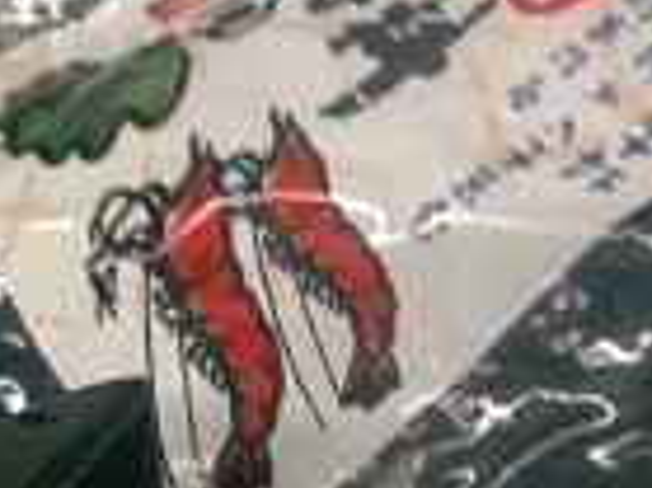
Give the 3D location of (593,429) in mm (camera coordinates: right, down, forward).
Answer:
(23, 16, 85)

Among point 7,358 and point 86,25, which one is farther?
point 86,25

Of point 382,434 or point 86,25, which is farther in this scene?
point 86,25

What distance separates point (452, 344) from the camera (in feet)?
0.31

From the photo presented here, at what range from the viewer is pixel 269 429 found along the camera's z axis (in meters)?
0.10

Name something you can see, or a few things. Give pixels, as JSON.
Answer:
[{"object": "clear seaweed bag", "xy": [518, 307]}]

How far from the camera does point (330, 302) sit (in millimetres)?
103

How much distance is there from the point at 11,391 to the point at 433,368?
0.155ft

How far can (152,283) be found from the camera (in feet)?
0.37

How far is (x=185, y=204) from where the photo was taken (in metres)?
0.12

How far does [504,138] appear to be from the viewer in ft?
0.34

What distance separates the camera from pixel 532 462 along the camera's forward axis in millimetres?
86

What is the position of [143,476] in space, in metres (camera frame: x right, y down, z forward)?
(-0.014, 0.019, 0.083)

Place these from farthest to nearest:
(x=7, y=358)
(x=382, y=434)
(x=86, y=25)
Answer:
(x=86, y=25), (x=7, y=358), (x=382, y=434)

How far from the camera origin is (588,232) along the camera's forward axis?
95mm

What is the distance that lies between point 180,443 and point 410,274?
0.091 ft

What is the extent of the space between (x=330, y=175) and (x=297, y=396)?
0.03 meters
